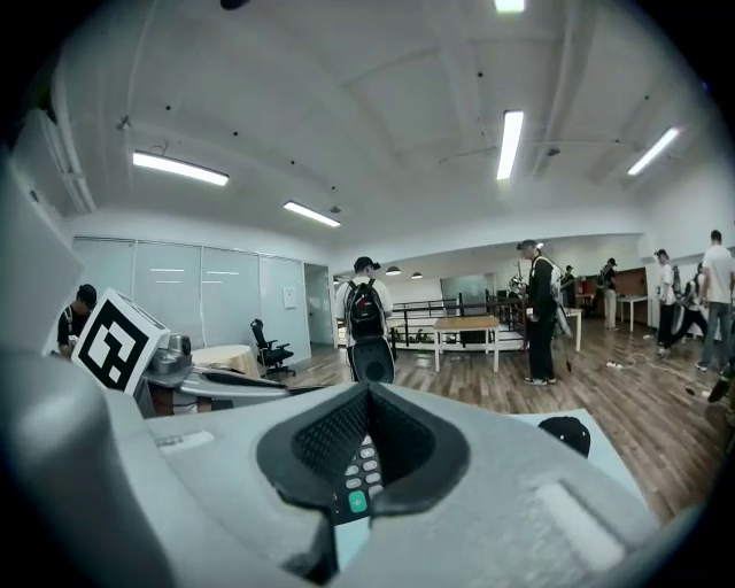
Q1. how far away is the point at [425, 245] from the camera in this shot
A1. 3640 millimeters.

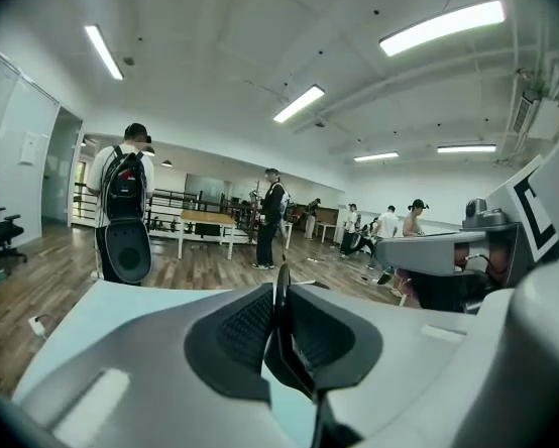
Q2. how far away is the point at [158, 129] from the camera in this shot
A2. 2443 millimeters.

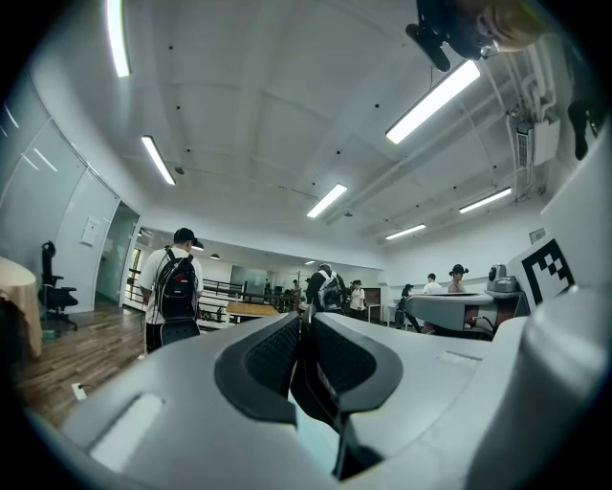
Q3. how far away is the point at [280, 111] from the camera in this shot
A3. 1737 millimeters.

